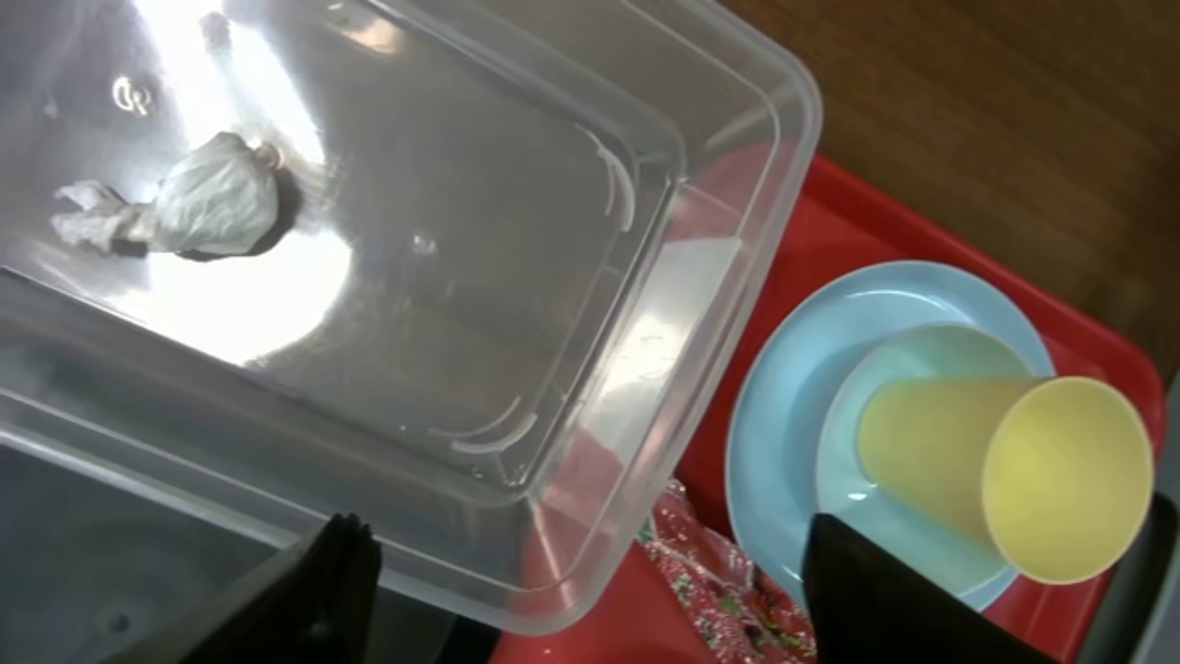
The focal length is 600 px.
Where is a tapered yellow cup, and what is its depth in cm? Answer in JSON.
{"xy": [1014, 458], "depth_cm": 25.2}
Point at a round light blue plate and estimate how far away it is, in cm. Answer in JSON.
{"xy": [891, 297], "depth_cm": 28.8}
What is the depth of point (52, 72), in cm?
22.9
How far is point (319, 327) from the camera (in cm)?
24.9
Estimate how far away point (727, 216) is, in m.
0.19
